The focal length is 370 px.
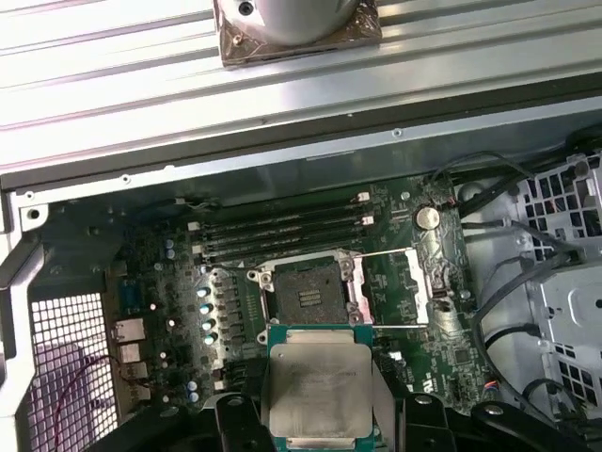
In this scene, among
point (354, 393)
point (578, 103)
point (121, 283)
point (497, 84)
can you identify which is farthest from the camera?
point (497, 84)

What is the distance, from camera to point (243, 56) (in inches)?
14.21

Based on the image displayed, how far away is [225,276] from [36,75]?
0.945 feet

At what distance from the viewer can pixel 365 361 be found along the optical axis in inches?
6.11

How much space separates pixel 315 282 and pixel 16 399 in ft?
0.700

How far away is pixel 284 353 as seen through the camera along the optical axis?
15.6 cm

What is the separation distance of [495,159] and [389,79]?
126mm

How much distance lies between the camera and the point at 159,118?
36.9cm

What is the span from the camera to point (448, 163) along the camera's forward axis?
0.303m

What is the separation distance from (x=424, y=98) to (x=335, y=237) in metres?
0.165

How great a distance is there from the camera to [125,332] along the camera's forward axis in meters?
0.299

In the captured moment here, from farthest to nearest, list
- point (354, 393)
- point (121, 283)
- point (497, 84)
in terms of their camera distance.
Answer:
1. point (497, 84)
2. point (121, 283)
3. point (354, 393)

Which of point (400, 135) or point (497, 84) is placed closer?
point (400, 135)

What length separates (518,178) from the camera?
1.085ft

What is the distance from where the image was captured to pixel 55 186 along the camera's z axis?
18.7 cm

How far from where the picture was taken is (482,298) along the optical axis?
33.7 centimetres

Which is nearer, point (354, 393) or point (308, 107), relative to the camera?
point (354, 393)

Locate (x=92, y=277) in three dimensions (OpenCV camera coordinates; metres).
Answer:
(-0.159, 0.036, 0.286)

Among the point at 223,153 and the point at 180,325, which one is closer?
the point at 223,153

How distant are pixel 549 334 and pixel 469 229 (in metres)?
0.123

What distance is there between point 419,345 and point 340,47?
11.40 inches

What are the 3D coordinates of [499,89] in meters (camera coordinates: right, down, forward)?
(0.101, -0.070, 0.186)

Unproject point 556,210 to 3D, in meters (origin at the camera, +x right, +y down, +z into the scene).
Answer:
(0.205, -0.016, 0.295)
